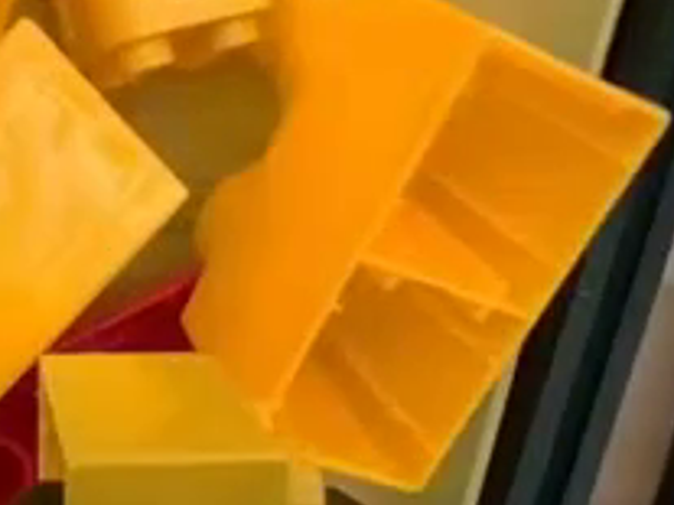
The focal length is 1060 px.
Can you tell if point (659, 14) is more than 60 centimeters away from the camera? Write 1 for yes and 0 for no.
0
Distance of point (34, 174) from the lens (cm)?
around 12.7 centimeters
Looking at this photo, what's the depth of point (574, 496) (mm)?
around 227 millimeters
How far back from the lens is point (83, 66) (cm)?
around 18.0 centimeters
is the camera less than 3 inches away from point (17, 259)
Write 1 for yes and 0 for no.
0
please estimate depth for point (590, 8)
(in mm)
around 250 millimeters
